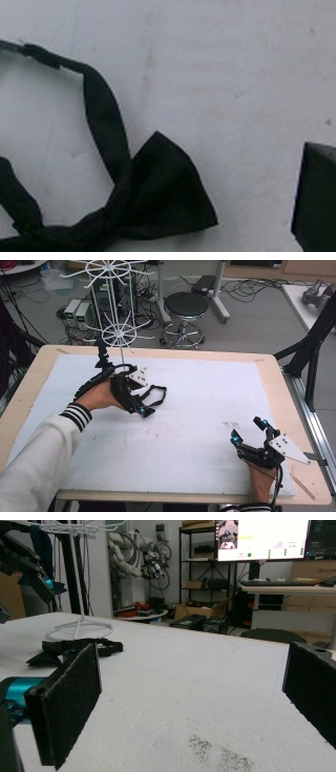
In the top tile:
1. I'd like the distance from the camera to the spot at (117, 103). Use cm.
18.2 centimetres
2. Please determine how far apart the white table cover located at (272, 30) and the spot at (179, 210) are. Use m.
0.093 metres
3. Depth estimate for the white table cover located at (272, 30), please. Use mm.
200 millimetres
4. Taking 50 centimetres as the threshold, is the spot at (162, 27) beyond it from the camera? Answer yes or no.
no
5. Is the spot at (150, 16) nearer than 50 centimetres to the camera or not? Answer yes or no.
yes
